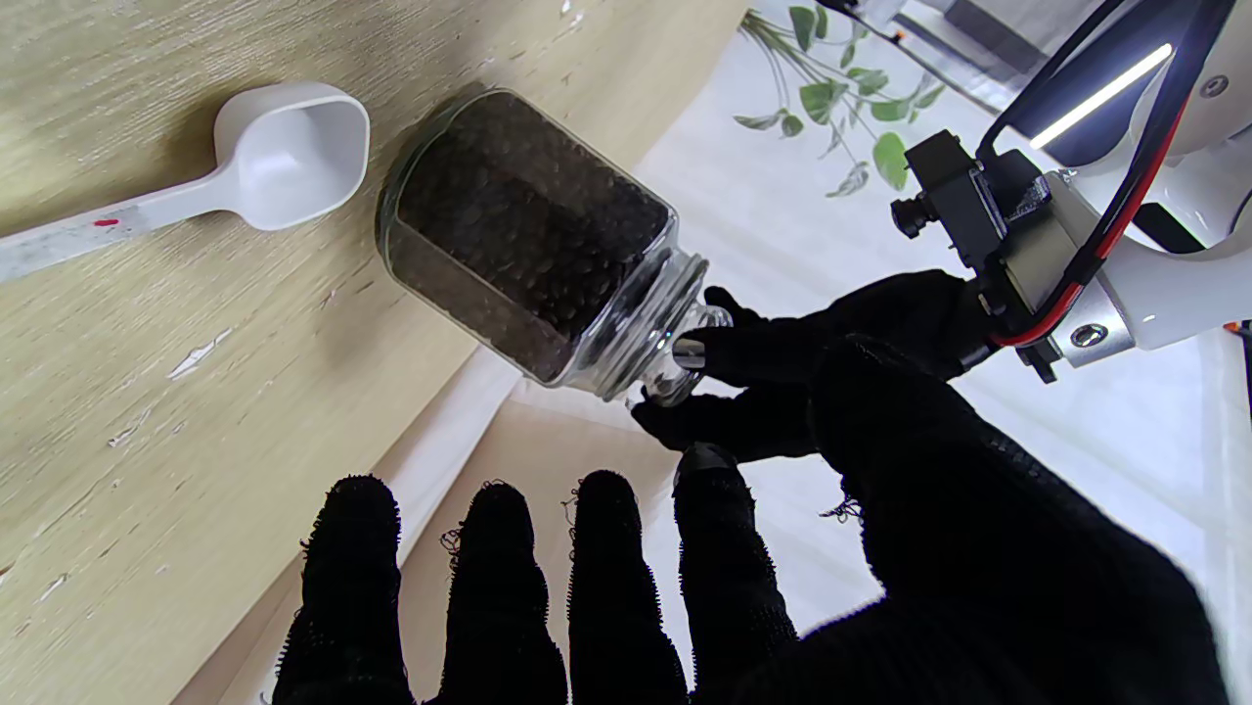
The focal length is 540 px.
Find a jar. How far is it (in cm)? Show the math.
Position in the image: (528, 238)
Edge pixels: (405, 151), (671, 340)
Apparent size = sqrt((671 - 405)^2 + (340 - 151)^2) = 326 px
Physical size: about 15.3 cm
Distance = focal length * physical size / apparent size = 540 * 15.3 / 326 = 25.3 cm
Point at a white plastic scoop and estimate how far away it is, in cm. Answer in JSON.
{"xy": [293, 125], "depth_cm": 16.0}
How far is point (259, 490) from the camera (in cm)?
33.4
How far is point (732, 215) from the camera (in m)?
0.822
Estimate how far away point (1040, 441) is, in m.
0.785
